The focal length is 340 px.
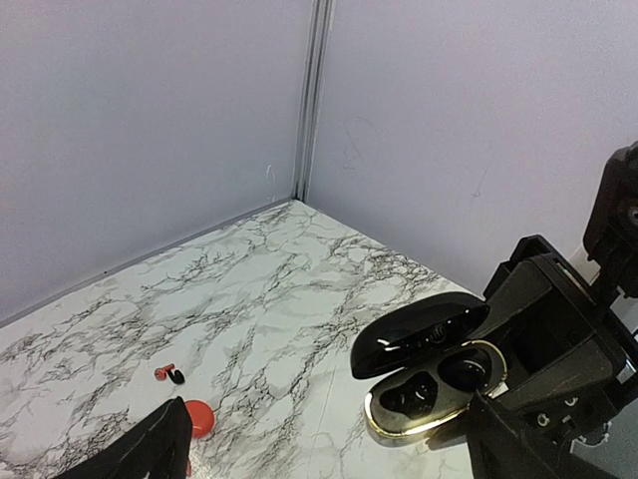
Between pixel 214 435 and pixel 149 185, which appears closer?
pixel 214 435

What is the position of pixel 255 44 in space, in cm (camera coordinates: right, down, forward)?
(-14.4, -41.9, 60.5)

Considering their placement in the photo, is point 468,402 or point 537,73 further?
point 537,73

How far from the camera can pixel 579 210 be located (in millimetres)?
493

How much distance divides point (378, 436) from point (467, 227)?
2.088 ft

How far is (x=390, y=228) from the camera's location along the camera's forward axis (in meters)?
0.792

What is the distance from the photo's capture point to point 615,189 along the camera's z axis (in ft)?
0.267

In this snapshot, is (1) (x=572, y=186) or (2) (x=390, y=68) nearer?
(1) (x=572, y=186)

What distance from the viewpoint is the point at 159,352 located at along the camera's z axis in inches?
17.05

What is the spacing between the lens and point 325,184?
0.874m

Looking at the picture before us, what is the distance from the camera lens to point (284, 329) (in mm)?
508

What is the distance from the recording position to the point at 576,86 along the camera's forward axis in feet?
1.376

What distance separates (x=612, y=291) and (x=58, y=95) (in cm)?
64.3

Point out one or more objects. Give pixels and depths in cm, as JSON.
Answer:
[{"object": "marble table", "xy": [279, 289], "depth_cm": 58.3}]

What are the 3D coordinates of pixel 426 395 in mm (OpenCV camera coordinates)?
(33, 48, 99)

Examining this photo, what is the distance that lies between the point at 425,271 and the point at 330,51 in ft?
1.815

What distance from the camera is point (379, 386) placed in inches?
4.06

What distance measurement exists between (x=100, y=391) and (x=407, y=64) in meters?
0.785
